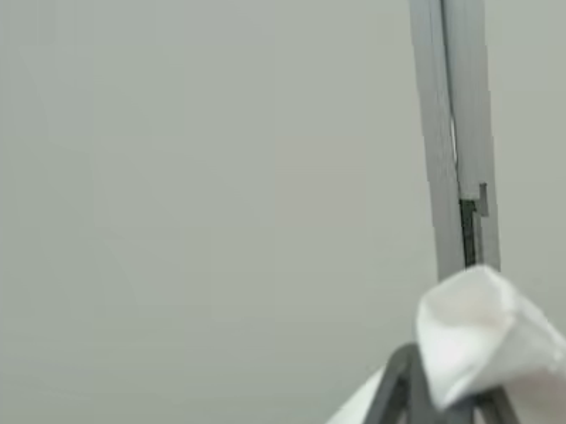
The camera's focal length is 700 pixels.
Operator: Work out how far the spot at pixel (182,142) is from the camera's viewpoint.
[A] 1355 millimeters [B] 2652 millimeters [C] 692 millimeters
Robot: [C]
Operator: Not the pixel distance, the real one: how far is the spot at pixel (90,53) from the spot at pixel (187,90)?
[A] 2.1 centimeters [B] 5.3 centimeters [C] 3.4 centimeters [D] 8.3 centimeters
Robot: [D]
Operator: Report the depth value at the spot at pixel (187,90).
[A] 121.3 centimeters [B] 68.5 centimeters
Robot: [B]
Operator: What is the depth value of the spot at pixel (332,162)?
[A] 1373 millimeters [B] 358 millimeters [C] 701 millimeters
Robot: [C]
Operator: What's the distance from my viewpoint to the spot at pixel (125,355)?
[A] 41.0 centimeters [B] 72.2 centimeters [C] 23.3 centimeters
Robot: [B]
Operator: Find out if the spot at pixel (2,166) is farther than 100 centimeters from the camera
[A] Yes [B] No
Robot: [B]
